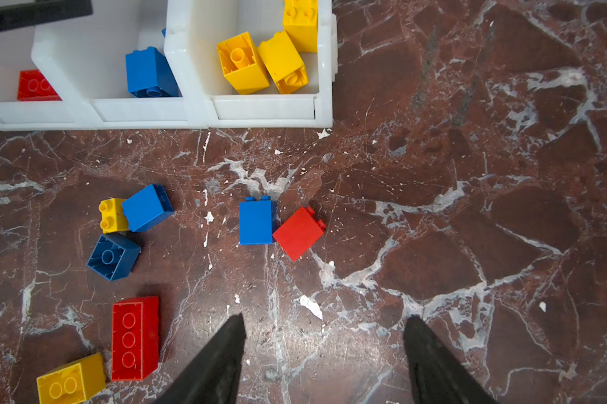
If you spun the picture half a turn, which of the yellow brick at [284, 64] or the blue brick at [113, 259] would sit higher in the frame?
the blue brick
Would a left-to-right scan of this photo reach the yellow brick at [284, 64] before the blue lego at [147, 207]?
no
In the camera's view, which way would the blue lego at [147, 207] need to slide to line up with the yellow brick at [284, 64]: left or right?
right
Measuring the gap starting at the blue brick at [113, 259] and ending at the gripper, which direction would the ruler point, from the camera's view, right or left?
right
